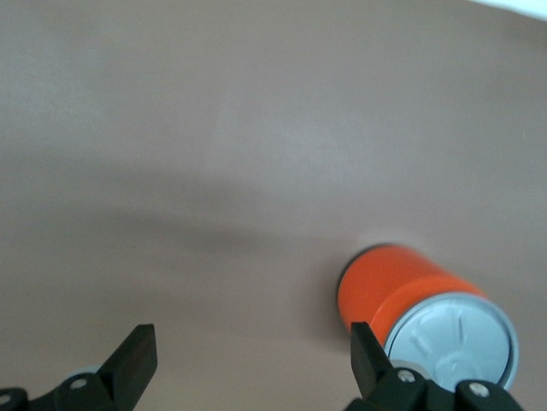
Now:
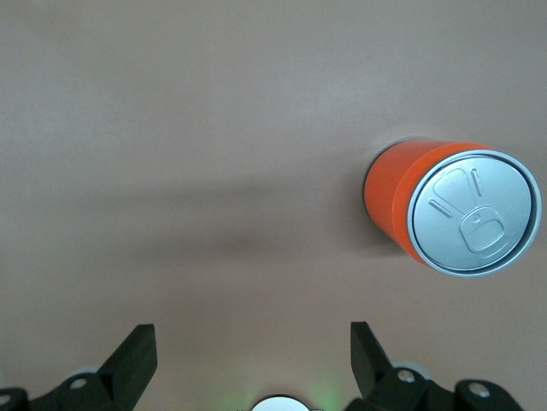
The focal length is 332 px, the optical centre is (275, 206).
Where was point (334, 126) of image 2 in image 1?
[327, 211]
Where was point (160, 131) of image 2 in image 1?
[143, 163]
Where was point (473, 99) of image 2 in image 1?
[463, 223]
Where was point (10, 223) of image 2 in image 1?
out of view
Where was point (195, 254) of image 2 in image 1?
[141, 303]
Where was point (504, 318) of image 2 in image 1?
out of view
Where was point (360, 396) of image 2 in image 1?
on the gripper
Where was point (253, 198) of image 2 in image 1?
[223, 260]
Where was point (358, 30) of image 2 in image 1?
[375, 126]
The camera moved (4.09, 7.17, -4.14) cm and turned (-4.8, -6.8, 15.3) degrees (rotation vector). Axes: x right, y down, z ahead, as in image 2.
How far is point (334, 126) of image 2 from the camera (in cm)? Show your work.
Match in image 1: (327, 211)
Lens distortion: small
Without the rotation = (327, 211) rotated by (4.8, 6.8, -15.3) degrees = (364, 164)
Disparity in y = 164 - 126 = 38 px
Pixels from centre = 164 - 206 = -42 px
Depth = (focal length · move down - pixels from centre · move ahead) / disparity = (332 · 7.17 - (-42) · (-4.14)) / 38 = (2380.44 - 173.88) / 38 = 2206.56 / 38 = 58.1 cm
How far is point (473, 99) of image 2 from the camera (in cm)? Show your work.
Match in image 1: (463, 223)
Lens distortion: small
Without the rotation = (463, 223) rotated by (4.8, 6.8, -15.3) degrees = (514, 136)
Disparity in x = 514 - 473 = 41 px
Pixels from centre = 514 - 275 = 239 px
Depth = (focal length · move right - pixels from centre · move ahead) / disparity = (332 · 4.09 - 239 · (-4.14)) / 41 = (1357.88 - (-989.46)) / 41 = 2347.34 / 41 = 57.3 cm
